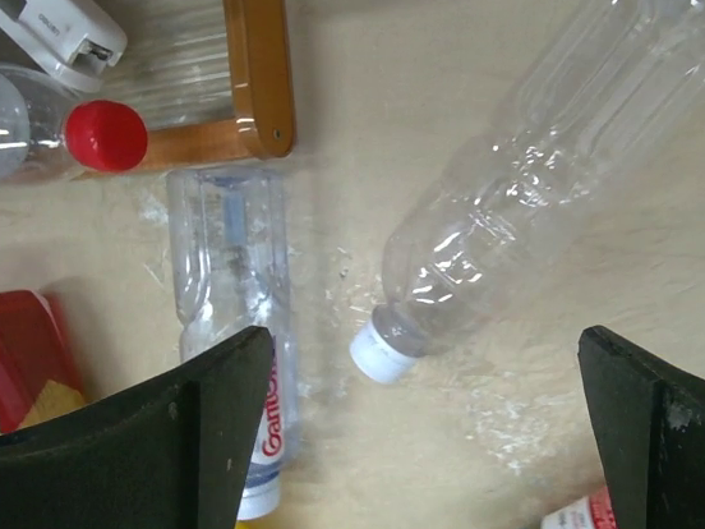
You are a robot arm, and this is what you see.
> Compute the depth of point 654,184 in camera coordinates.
23.9 cm
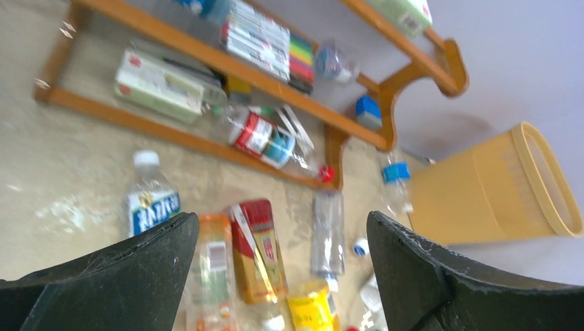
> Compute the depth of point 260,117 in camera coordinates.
46.5 cm
